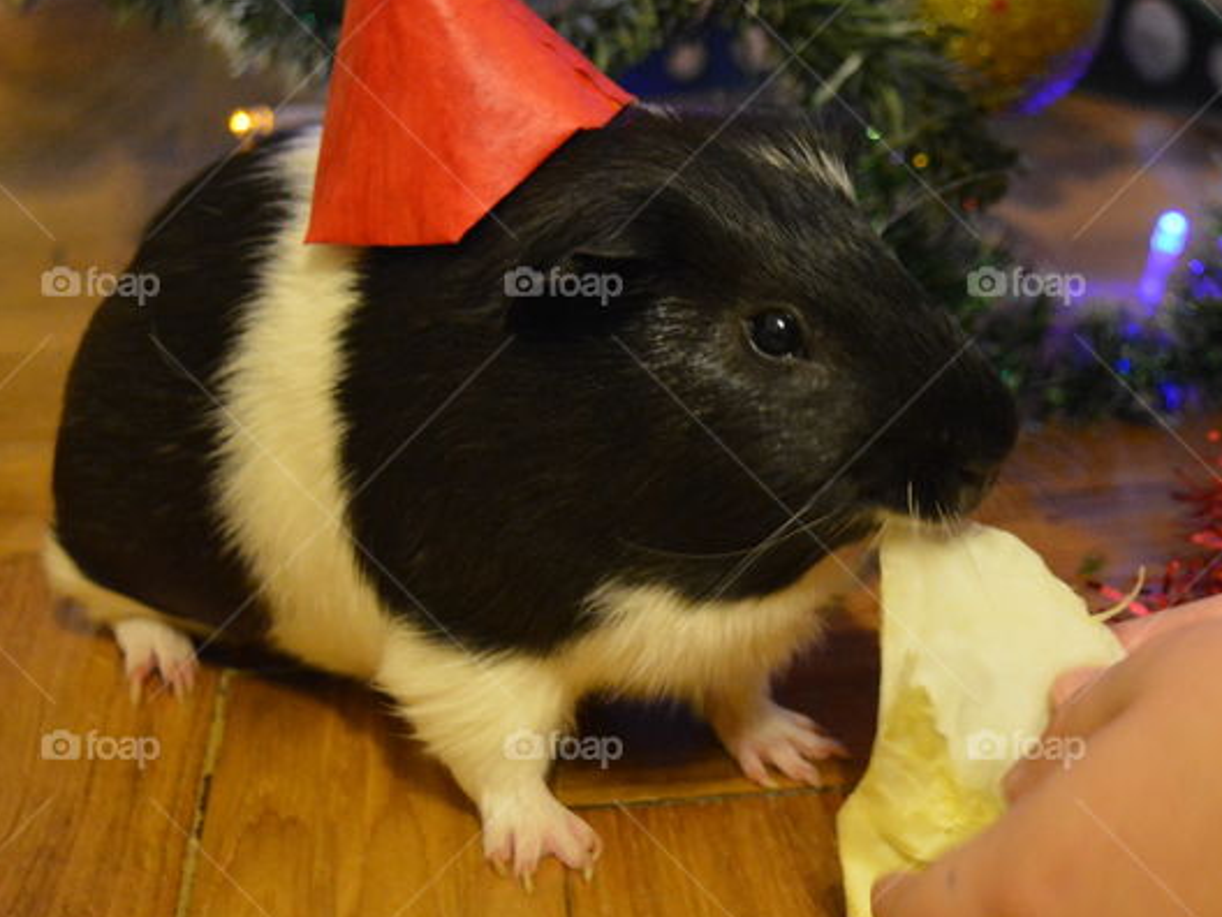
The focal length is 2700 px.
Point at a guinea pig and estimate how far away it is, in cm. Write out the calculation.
Position in the image: (519, 445)
Endpoints: (61, 487), (1005, 397)
Apparent size = sqrt((1005 - 61)^2 + (487 - 397)^2) = 948 px
True size ≈ 18.8 cm
Distance from the camera = focal length * true size / apparent size = 2700 * 18.8 / 948 = 53.5 cm
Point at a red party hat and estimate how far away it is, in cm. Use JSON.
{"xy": [436, 84], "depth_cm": 52.5}
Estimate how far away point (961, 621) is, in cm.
51.7
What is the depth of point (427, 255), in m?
0.53
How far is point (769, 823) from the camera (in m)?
0.57
